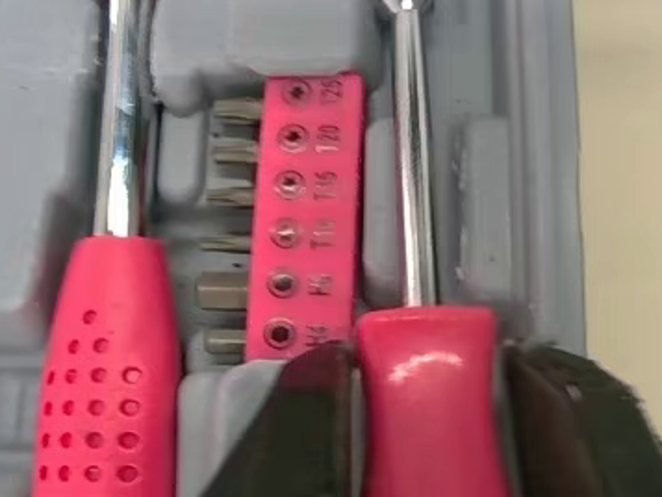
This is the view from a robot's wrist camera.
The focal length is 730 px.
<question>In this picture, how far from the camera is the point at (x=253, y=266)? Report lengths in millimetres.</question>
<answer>111 mm</answer>
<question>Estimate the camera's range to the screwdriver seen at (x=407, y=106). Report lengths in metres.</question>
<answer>0.116 m</answer>
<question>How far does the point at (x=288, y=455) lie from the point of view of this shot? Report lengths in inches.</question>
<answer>2.8 in</answer>
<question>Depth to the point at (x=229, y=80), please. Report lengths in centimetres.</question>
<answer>12.0 cm</answer>
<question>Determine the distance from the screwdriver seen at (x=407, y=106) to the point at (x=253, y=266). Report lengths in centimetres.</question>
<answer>3.5 cm</answer>
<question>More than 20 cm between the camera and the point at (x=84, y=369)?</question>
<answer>no</answer>
